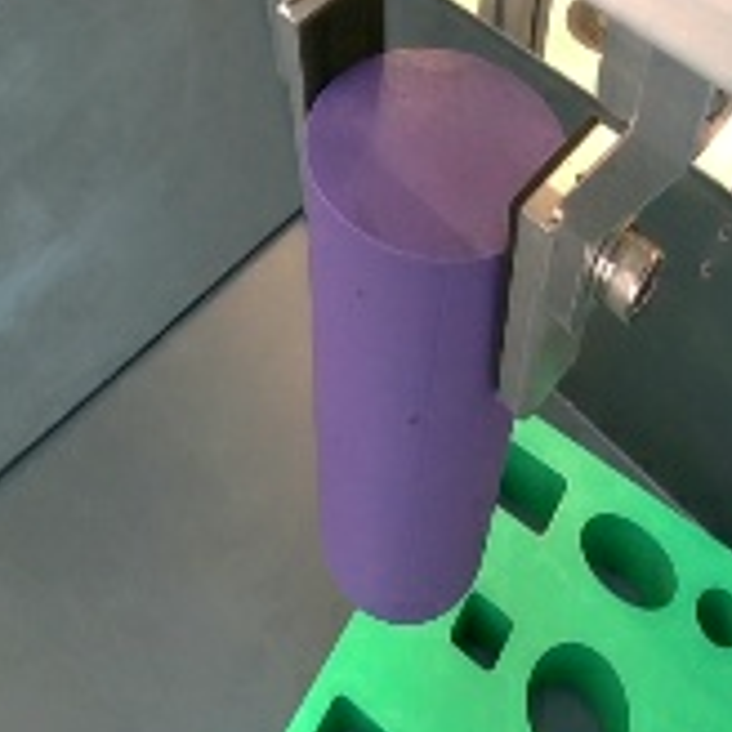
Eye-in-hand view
<question>Depth reading at the spot at pixel x=332, y=265, in cm? Tell me briefly.</question>
<answer>Around 12.7cm.</answer>
<question>Is the camera more than 11cm away from the spot at pixel x=479, y=421? Write 1 for yes and 0 for no.</question>
<answer>1</answer>
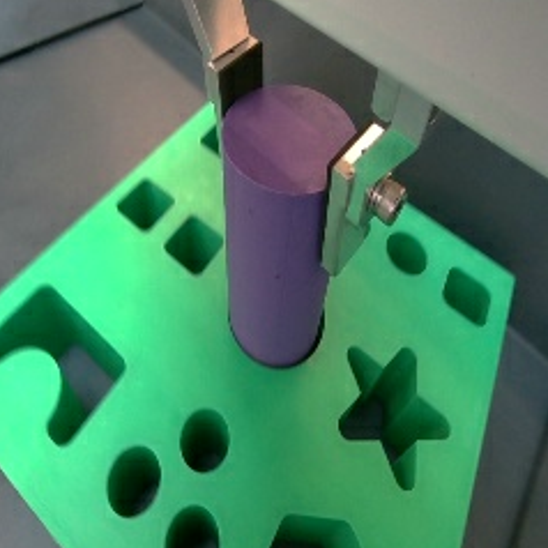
<question>Depth reading at the spot at pixel x=265, y=93, in cm? Tell me briefly.</question>
<answer>Around 13.9cm.</answer>
<question>Is the camera more than 30cm away from the spot at pixel x=436, y=427? Write 1 for yes and 0 for no.</question>
<answer>0</answer>
